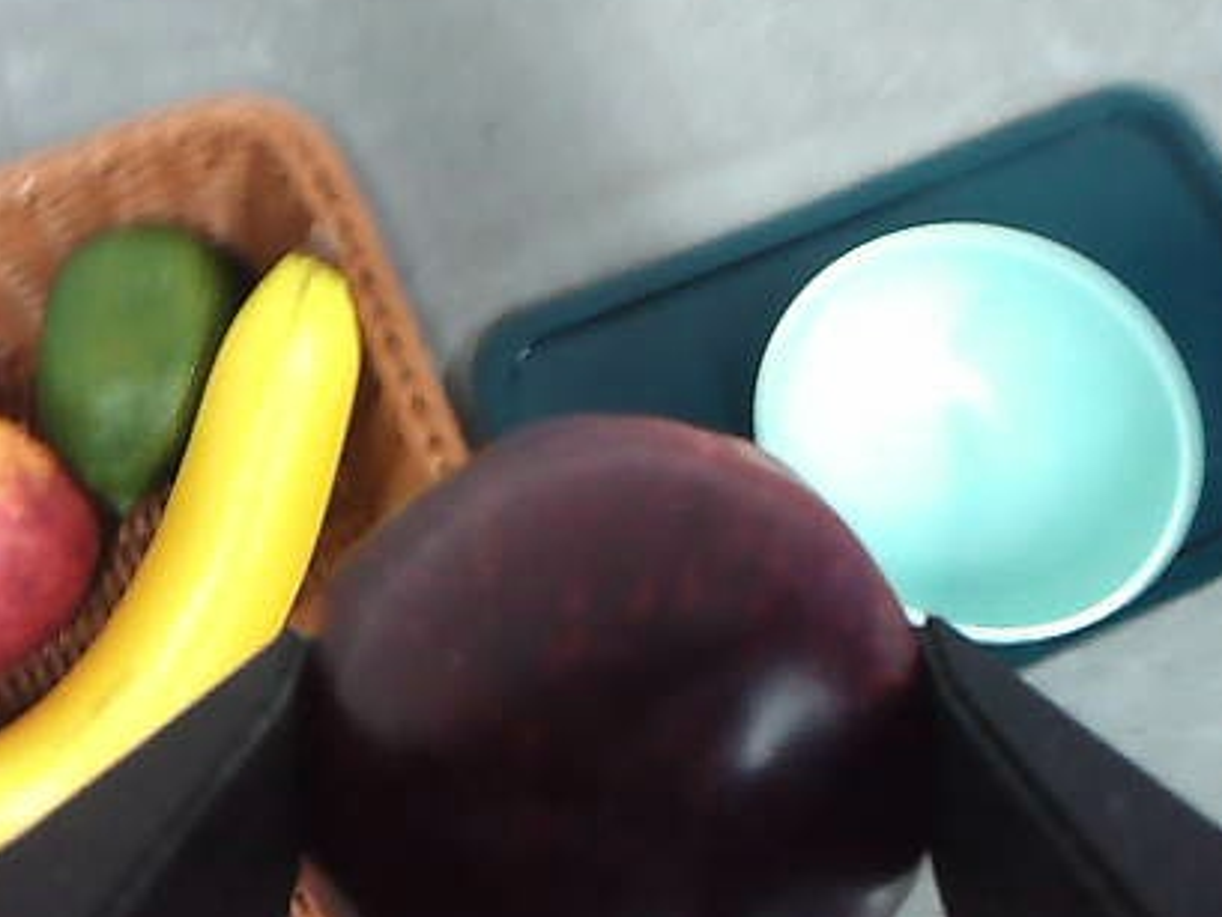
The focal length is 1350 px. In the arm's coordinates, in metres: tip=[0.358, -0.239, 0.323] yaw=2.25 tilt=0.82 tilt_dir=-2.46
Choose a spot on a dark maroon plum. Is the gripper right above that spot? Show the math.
Dark maroon plum: pixel (613, 742)
Spot straight below the gripper: (631, 665)
Error right in the picture ≈ -0.001 m
Error up in the picture ≈ -0.011 m
Picture right, in the arm's axes = (cos(yaw), sin(yaw)) = (cos(2.25), sin(2.25)) = (-0.628, 0.778)
Picture up, in the arm's axes = (-sin(yaw), cos(yaw)) = (-0.778, -0.628)
Move = error right × picture right + error up × picture up = -0.001 × (-0.628, 0.778) + (-0.011) × (-0.778, -0.628) = (0.009, 0.006) m
Target = tip + move = (0.358, -0.239) + (0.009, 0.006) = (0.367, -0.233) m
Distance to move = √(0.009² + 0.006²) = 0.011 m
Lined up (within 0.02 m)? 0.011 < 0.02, so yes
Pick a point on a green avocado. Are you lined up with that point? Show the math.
Green avocado: pixel (126, 353)
Spot straight below the gripper: (631, 665)
Error right in the picture ≈ -0.138 m
Error up in the picture ≈ 0.137 m
Picture right, in the arm's axes = (cos(yaw), sin(yaw)) = (cos(2.25), sin(2.25)) = (-0.628, 0.778)
Picture up, in the arm's axes = (-sin(yaw), cos(yaw)) = (-0.778, -0.628)
Move = error right × picture right + error up × picture up = -0.138 × (-0.628, 0.778) + 0.137 × (-0.778, -0.628) = (-0.020, -0.193) m
Target = tip + move = (0.358, -0.239) + (-0.020, -0.193) = (0.338, -0.432) m
Distance to move = √((-0.020)² + (-0.193)²) = 0.194 m
Lined up (within 0.02 m)? 0.194 ≥ 0.02, so no
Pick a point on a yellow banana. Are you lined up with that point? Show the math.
Yellow banana: pixel (153, 622)
Spot straight below the gripper: (631, 665)
Error right in the picture ≈ -0.126 m
Error up in the picture ≈ 0.067 m
Picture right, in the arm's axes = (cos(yaw), sin(yaw)) = (cos(2.25), sin(2.25)) = (-0.628, 0.778)
Picture up, in the arm's axes = (-sin(yaw), cos(yaw)) = (-0.778, -0.628)
Move = error right × picture right + error up × picture up = -0.126 × (-0.628, 0.778) + 0.067 × (-0.778, -0.628) = (0.027, -0.140) m
Target = tip + move = (0.358, -0.239) + (0.027, -0.140) = (0.385, -0.379) m
Distance to move = √(0.027² + (-0.140)²) = 0.143 m
Lined up (within 0.02 m)? 0.143 ≥ 0.02, so no
